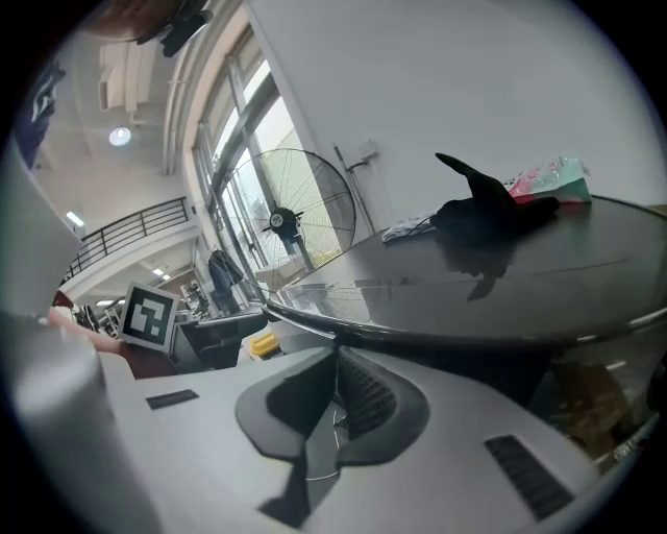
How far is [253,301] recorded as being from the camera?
3.658 m

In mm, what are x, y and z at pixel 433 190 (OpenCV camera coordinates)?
(441, -361, 615)

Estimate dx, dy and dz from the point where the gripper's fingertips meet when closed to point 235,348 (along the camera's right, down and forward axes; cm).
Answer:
(-13.6, 5.9, 7.8)

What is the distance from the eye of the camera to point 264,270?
1.380 metres

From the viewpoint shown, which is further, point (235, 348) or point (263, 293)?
point (263, 293)

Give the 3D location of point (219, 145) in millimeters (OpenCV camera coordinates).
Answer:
(-2109, -2214, 1993)

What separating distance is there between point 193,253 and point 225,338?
5.393 metres

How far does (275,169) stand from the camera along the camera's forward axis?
152.8 cm

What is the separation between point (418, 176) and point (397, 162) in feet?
0.406

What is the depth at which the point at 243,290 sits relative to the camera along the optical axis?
359.8 cm

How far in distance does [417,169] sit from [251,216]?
2.285 metres

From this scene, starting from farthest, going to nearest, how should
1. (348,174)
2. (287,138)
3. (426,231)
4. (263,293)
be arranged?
(263,293) > (287,138) > (348,174) > (426,231)

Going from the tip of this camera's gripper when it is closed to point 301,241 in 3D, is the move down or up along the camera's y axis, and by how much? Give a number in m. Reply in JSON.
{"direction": "up", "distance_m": 0.215}

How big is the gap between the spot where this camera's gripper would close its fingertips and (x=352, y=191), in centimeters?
82.5

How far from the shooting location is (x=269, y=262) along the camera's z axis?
7.821 feet

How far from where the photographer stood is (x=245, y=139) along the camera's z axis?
1.496 m

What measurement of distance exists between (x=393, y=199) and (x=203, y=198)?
14.573ft

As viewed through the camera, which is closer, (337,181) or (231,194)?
(337,181)

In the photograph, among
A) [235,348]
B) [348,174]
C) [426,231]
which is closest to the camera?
[235,348]

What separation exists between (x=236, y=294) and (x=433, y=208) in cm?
430.2

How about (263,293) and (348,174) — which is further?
(263,293)

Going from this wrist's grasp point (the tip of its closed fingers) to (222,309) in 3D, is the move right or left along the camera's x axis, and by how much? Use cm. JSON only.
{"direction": "left", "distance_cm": 308.6}

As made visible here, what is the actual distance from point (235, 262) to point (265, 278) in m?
2.142

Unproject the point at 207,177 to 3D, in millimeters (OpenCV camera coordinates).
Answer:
(-2841, -2006, 2602)

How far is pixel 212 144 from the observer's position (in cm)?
213.3

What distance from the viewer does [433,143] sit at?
52.6cm

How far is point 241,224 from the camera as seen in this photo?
2.413m
